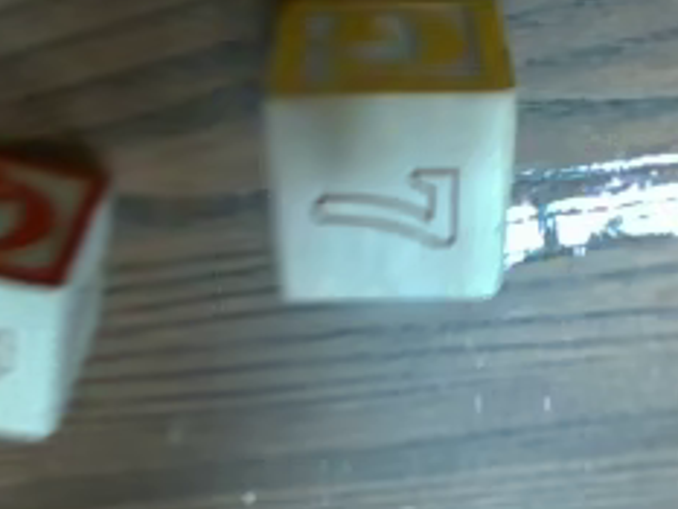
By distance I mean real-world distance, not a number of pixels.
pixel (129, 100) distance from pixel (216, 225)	2.5 cm
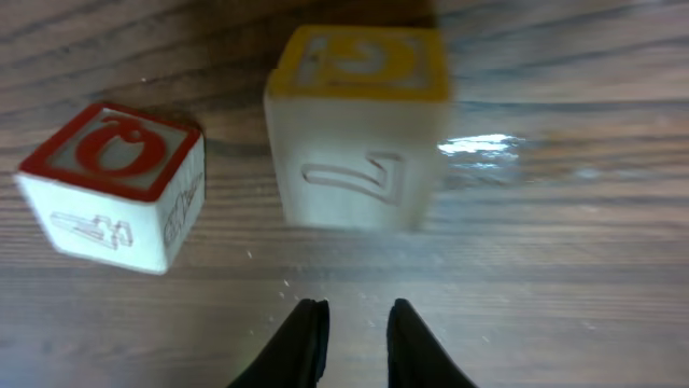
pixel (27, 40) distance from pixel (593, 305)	19.9 cm
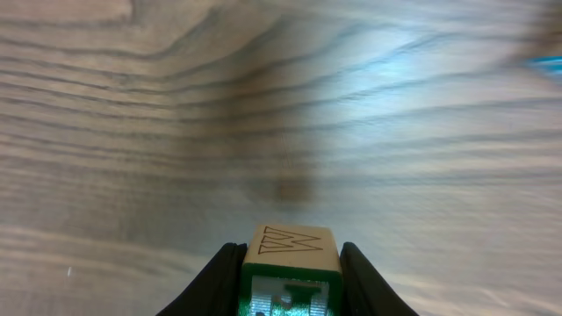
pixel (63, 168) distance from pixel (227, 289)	12.6 cm
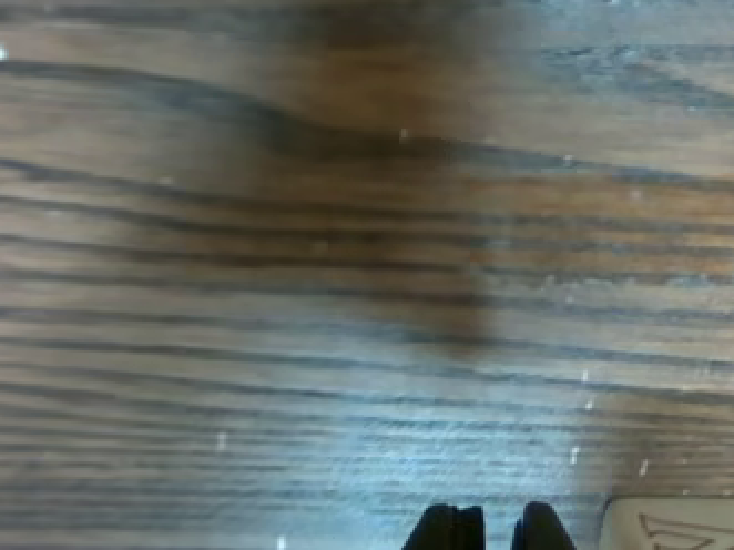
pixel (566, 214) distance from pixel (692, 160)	2.0 cm
